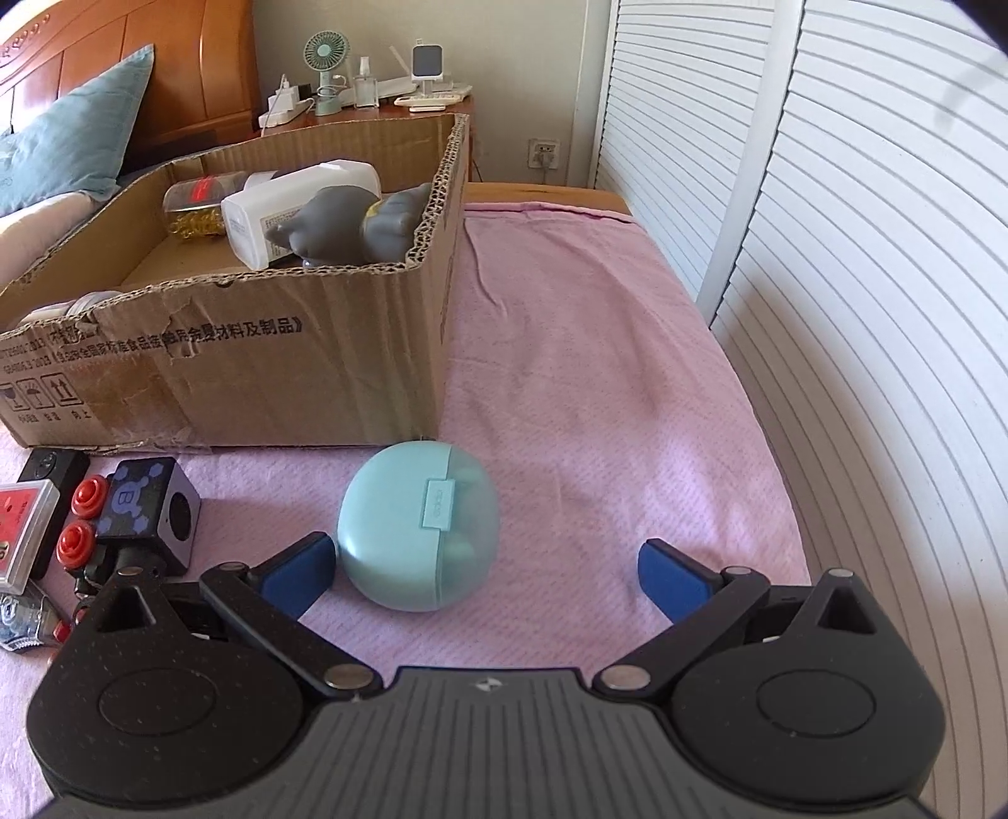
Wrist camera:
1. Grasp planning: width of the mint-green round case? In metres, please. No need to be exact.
0.05 meters
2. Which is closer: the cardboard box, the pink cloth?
the cardboard box
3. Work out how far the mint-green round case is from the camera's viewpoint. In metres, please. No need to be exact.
0.13 meters
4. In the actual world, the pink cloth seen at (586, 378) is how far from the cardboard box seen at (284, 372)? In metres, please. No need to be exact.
0.13 meters
